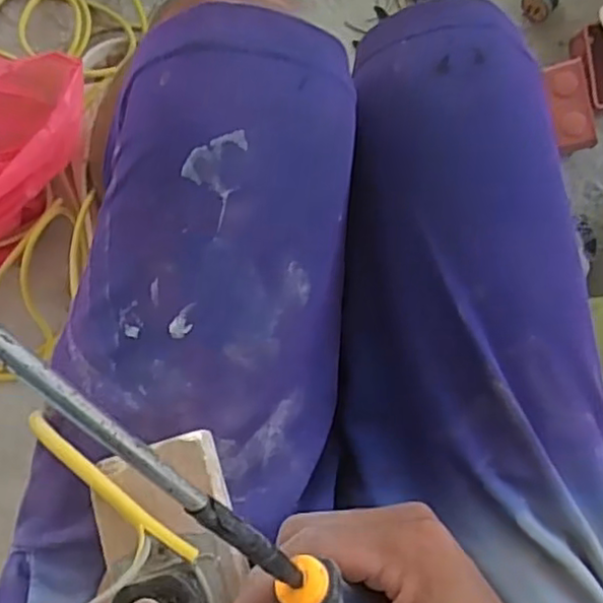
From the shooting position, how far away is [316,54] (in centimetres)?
29.3

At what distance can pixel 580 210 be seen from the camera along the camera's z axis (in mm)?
832

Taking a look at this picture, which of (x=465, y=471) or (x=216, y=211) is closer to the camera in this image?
(x=216, y=211)

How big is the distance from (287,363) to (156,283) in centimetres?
6.8

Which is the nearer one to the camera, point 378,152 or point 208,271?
point 208,271

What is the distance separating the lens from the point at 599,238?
833 millimetres

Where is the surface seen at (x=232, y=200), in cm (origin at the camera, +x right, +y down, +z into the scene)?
(-2.8, -4.2, 28.1)

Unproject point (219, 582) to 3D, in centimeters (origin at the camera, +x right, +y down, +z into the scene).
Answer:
(-3.1, 10.5, 25.9)

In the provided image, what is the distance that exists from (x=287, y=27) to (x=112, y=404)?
175mm

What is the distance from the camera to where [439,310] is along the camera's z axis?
314 mm

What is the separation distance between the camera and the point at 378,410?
0.336m

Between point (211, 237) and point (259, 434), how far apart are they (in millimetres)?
90

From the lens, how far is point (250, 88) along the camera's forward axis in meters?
0.280

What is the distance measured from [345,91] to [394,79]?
0.117 feet

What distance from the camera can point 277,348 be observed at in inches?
11.76

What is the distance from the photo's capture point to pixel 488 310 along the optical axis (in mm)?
310

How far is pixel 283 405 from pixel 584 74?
2.095 ft

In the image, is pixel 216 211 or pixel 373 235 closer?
pixel 216 211

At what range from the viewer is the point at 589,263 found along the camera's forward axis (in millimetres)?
788

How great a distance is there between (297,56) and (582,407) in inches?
8.23

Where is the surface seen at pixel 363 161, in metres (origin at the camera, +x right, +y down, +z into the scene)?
(0.031, -0.068, 0.330)
